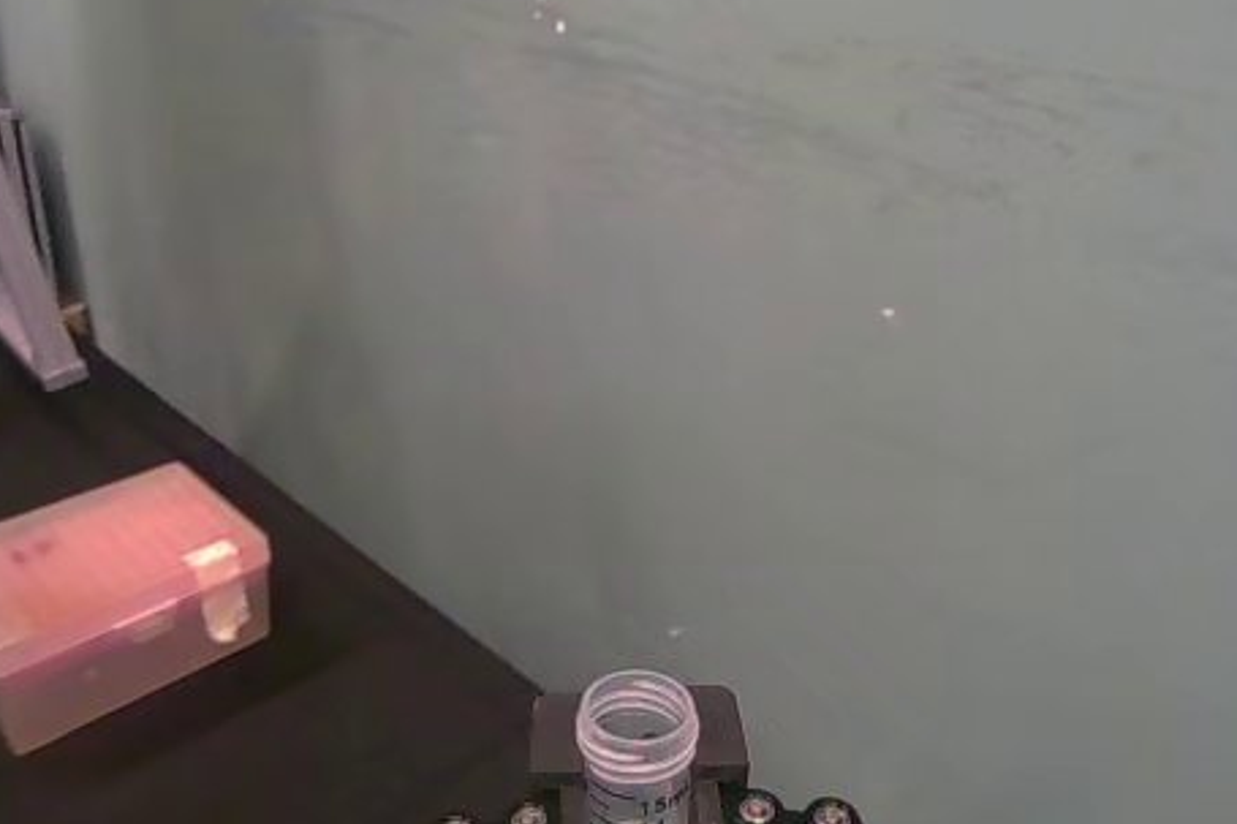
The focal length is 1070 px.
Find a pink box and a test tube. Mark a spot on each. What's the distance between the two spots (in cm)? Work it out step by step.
Pink box: pixel (80, 605), depth ~ 41.5 cm
Test tube: pixel (634, 713), depth ~ 15.2 cm
Difference across the image ~ 20.9 cm
Depth difference = 41.5 - 15.2 = 26.3 cm
Straight-line distance = sqrt(difference across the image**2 + depth difference**2) = sqrt(20.9**2 + 26.3**2) = 33.6 cm
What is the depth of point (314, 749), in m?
0.432
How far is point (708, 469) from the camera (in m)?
0.838
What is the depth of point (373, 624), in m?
0.497
